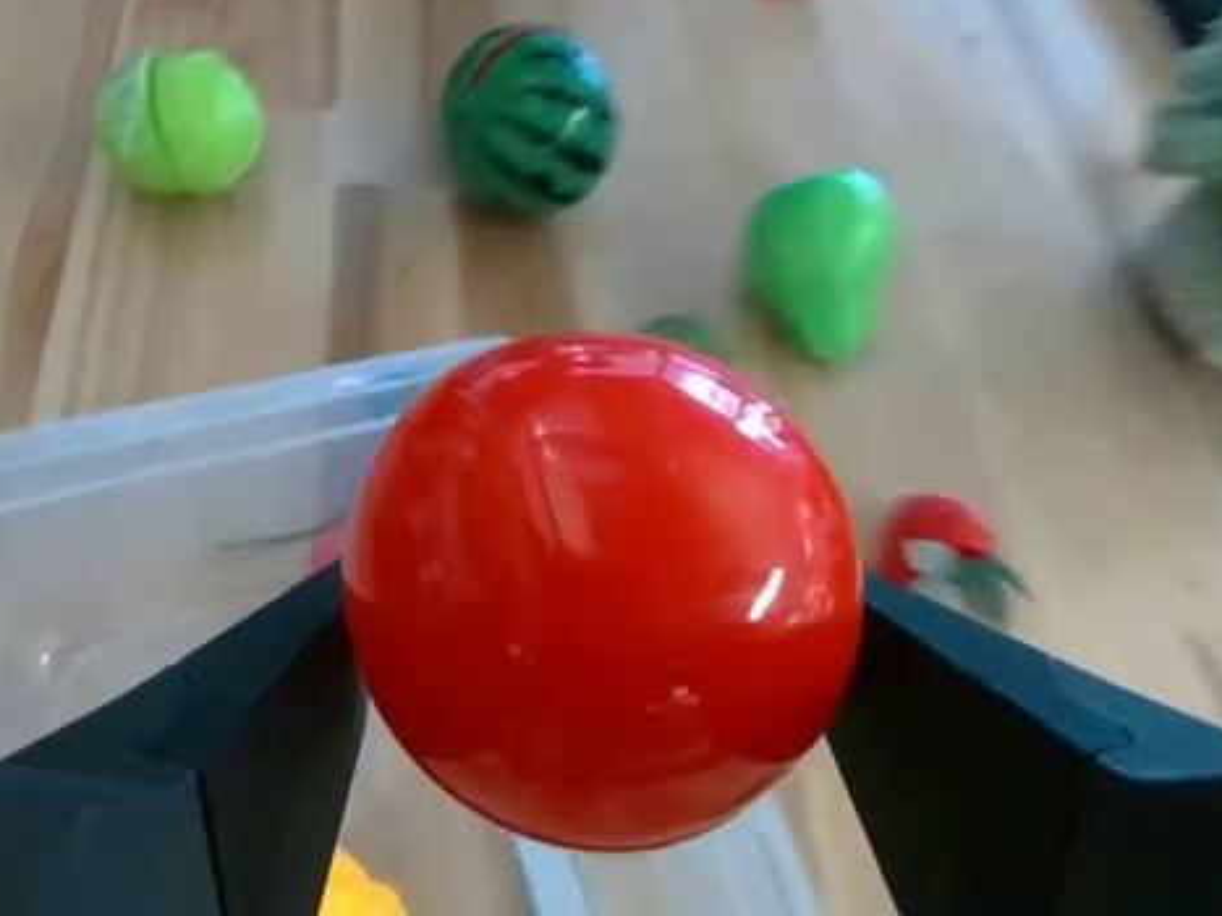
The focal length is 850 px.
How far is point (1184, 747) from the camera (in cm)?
6.1
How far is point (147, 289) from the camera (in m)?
0.281
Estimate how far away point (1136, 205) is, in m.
0.357
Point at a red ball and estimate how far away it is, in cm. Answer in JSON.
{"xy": [603, 582], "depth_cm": 7.3}
